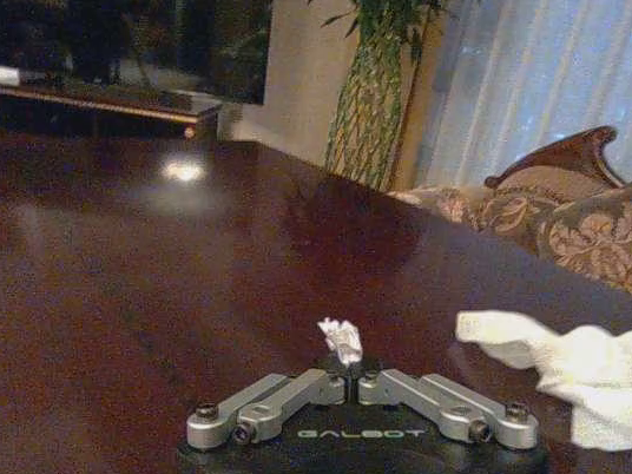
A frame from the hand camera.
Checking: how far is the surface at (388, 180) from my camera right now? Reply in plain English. The distance between the camera and the surface at (388, 180) comes out to 2.84 m.
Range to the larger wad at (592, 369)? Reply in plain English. The distance between the lens and the larger wad at (592, 369) is 0.23 m.
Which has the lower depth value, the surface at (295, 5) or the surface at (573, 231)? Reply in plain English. Measured from the camera, the closer of the surface at (295, 5) and the surface at (573, 231) is the surface at (573, 231).
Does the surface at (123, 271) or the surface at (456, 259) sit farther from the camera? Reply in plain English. When the surface at (123, 271) and the surface at (456, 259) are compared by camera distance, the farther is the surface at (456, 259).
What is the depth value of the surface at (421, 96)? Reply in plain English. Measured from the camera, the surface at (421, 96) is 2.68 m away.
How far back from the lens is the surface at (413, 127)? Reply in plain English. The camera sees the surface at (413, 127) at a depth of 2.74 m.
